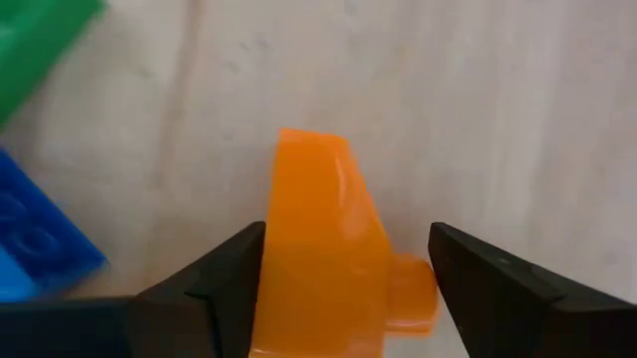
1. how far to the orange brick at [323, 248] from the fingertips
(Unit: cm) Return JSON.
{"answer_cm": 1.7}
